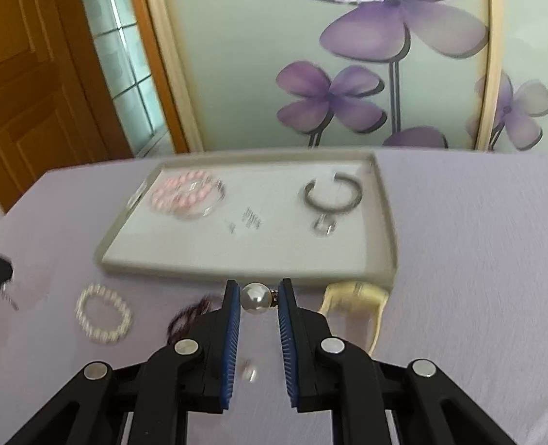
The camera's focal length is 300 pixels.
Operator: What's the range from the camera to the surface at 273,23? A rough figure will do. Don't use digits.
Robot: Fifty-eight centimetres
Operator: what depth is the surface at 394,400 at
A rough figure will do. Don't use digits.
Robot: Seven centimetres
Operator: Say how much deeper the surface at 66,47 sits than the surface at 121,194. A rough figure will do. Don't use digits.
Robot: Seventy-four centimetres
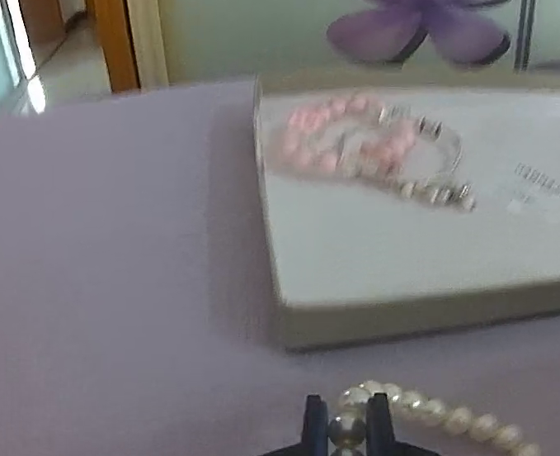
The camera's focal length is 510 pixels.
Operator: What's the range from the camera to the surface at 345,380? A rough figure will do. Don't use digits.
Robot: Seventeen centimetres
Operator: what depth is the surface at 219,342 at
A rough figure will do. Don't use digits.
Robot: Nineteen centimetres
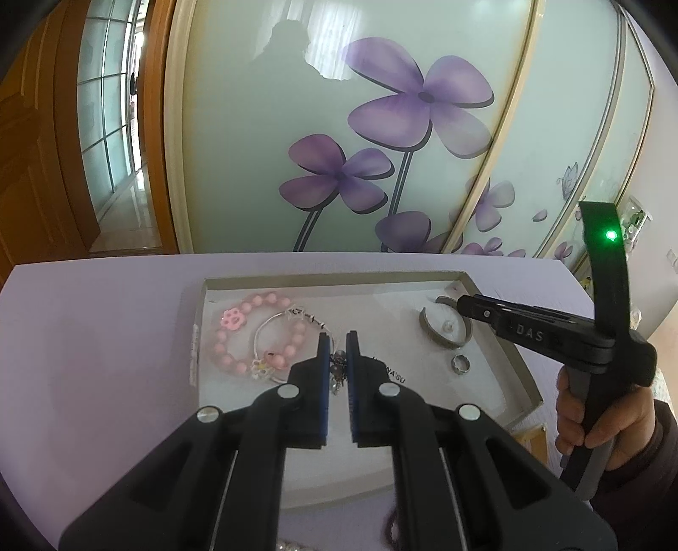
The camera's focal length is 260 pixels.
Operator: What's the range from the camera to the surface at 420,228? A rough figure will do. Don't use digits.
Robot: Seventy-eight centimetres
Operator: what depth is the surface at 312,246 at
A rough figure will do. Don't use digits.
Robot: Seventy-three centimetres
